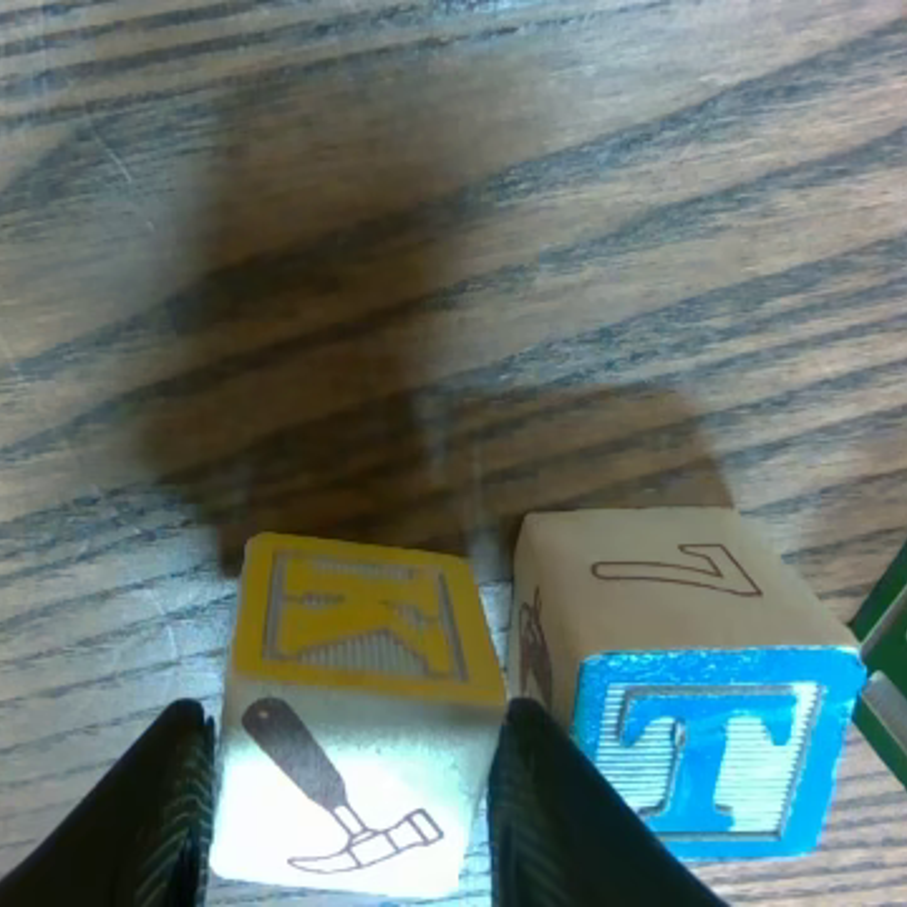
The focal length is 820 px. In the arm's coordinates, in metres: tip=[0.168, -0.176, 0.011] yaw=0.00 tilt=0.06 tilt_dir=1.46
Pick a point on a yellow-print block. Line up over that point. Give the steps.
Yellow-print block: pixel (364, 613)
Spot straight below the gripper: (332, 745)
Error right in the picture ≈ 0.003 m
Error up in the picture ≈ 0.014 m
Picture right, in the arm's axes = (cos(yaw), sin(yaw)) = (cos(0.00), sin(0.00)) = (1.000, 0.000)
Picture up, in the arm's axes = (-sin(yaw), cos(yaw)) = (0.000, 1.000)
Move = error right · picture right + error up · picture up = 0.003 · (1.000, 0.000) + 0.014 · (0.000, 1.000) = (0.003, 0.014) m
Goal = tip + move = (0.168, -0.176) + (0.003, 0.014) = (0.171, -0.162) m
Length of the move = √(0.003² + 0.014²) = 0.014 m
Already lined up (within 0.02 m)? 0.014 < 0.02, so yes
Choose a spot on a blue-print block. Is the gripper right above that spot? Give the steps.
Blue-print block: pixel (709, 729)
Spot straight below the gripper: (332, 745)
Error right in the picture ≈ 0.039 m
Error up in the picture ≈ 0.009 m
Picture right, in the arm's axes = (cos(yaw), sin(yaw)) = (cos(0.00), sin(0.00)) = (1.000, 0.000)
Picture up, in the arm's axes = (-sin(yaw), cos(yaw)) = (0.000, 1.000)
Move = error right · picture right + error up · picture up = 0.039 · (1.000, 0.000) + 0.009 · (0.000, 1.000) = (0.039, 0.009) m
Goal = tip + move = (0.168, -0.176) + (0.039, 0.009) = (0.207, -0.167) m
Length of the move = √(0.039² + 0.009²) = 0.040 m
Lined up (within 0.02 m)? 0.040 ≥ 0.02, so no
